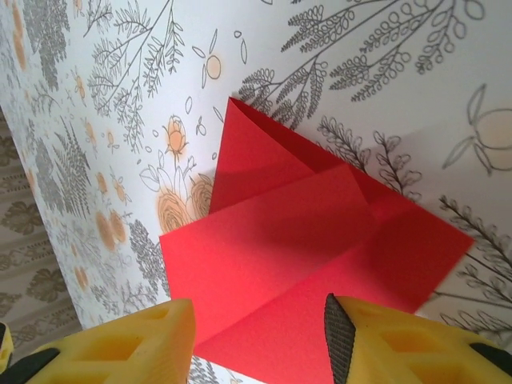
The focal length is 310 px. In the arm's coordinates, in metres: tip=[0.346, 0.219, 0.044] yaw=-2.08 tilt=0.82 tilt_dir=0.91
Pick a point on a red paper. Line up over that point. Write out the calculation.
Red paper: pixel (340, 227)
Going straight down, the gripper lands at: (298, 286)
Error right in the picture ≈ 0.011 m
Error up in the picture ≈ 0.025 m
Picture right, in the arm's axes = (cos(yaw), sin(yaw)) = (cos(-2.08), sin(-2.08)) = (-0.487, -0.873)
Picture up, in the arm's axes = (-sin(yaw), cos(yaw)) = (0.873, -0.487)
Move = error right × picture right + error up × picture up = 0.011 × (-0.487, -0.873) + 0.025 × (0.873, -0.487) = (0.016, -0.022) m
New position = tip + move = (0.346, 0.219) + (0.016, -0.022) = (0.362, 0.197) m
Distance to move = √(0.016² + (-0.022)²) = 0.027 m
Lined up before the move (within 0.02 m)? 0.027 ≥ 0.02, so no
